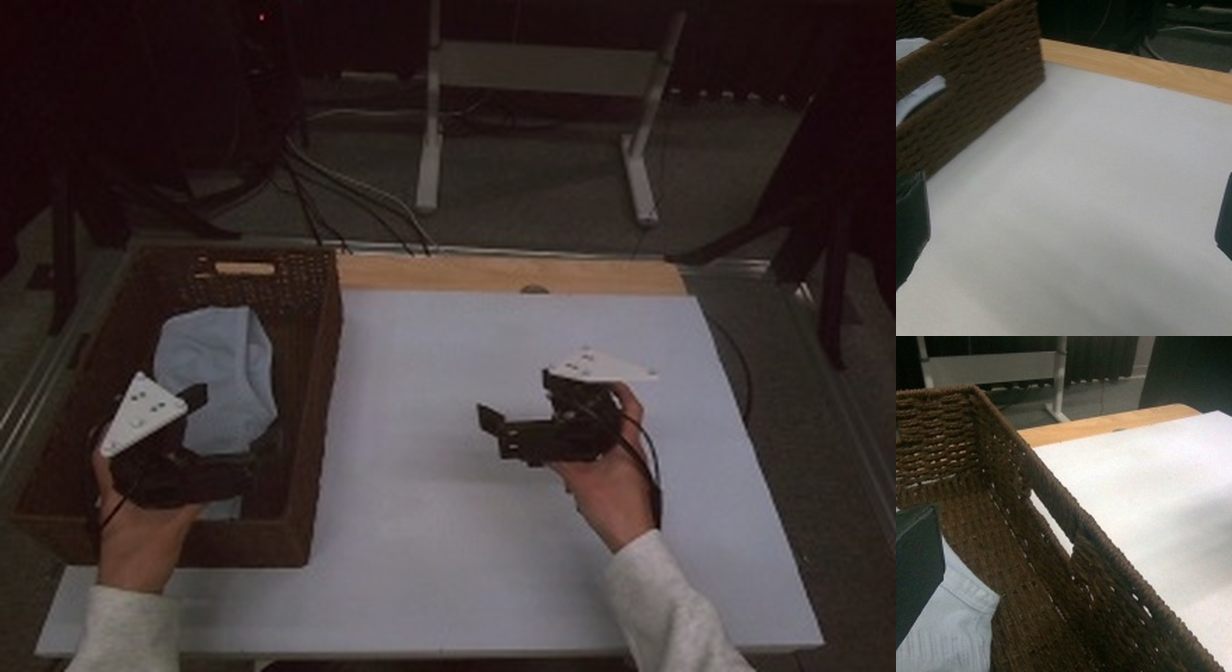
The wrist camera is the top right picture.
**Tell me the distance from the viewpoint to the surface at 1033,221. Roughly is fine. Answer in a sentence.**
Looking through the camera, the surface at 1033,221 is about 266mm away.

**What is the distance between the camera and the surface at 1078,62? Roughly is fine. Answer in a sentence.**
In this image, the depth of the surface at 1078,62 is roughly 478mm.

**Compare the depth of the surface at 1179,59 and the surface at 1143,70; which is closer to the camera? Answer in a sentence.**
Looking at the surface at 1179,59 and the surface at 1143,70, what sits nearer the lens is the surface at 1143,70.

**What's the camera depth reading for the surface at 1209,295? Roughly is fine. Answer in a sentence.**
The camera depth at the surface at 1209,295 is 214mm.

**Which is further off, the surface at 1147,207 or the surface at 1196,65? Answer in a sentence.**
Of the surface at 1147,207 and the surface at 1196,65, the one sitting further away is the surface at 1196,65.

